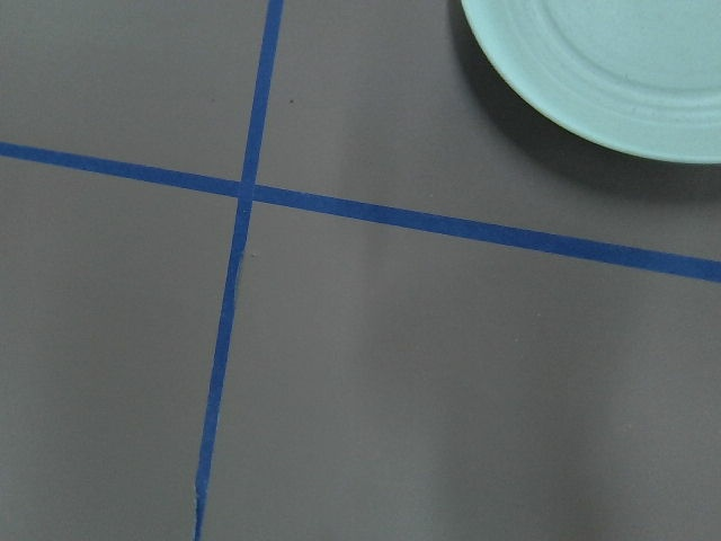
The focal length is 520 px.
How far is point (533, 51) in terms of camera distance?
0.262m

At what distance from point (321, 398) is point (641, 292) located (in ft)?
0.622

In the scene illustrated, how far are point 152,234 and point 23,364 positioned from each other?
6.02 inches

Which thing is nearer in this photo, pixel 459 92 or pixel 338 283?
pixel 459 92

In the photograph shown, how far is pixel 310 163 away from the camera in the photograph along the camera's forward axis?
1.034ft

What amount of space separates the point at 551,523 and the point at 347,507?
4.66 inches

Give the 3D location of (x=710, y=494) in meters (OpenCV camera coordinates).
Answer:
(0.178, 0.115, 0.263)

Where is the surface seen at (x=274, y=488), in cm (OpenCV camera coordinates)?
(-5.6, 14.1, 33.4)

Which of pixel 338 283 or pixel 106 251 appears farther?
pixel 106 251

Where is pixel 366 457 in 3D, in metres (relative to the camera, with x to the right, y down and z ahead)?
(0.004, 0.114, 0.315)

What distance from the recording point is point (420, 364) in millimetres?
302

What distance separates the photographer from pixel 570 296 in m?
0.277

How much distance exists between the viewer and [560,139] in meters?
0.275

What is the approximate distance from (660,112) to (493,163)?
0.082 meters

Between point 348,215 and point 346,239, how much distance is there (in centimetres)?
1.4

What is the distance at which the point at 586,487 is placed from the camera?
0.280 meters

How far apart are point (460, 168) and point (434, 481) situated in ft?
0.595

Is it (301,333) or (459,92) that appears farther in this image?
(301,333)

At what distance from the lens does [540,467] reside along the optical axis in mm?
286

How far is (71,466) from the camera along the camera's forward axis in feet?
1.250

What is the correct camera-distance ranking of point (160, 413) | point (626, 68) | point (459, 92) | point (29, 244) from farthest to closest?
point (29, 244) > point (160, 413) > point (459, 92) > point (626, 68)

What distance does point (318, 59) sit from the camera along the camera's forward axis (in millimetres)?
310

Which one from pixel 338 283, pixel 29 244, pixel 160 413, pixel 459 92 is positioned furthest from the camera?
pixel 29 244
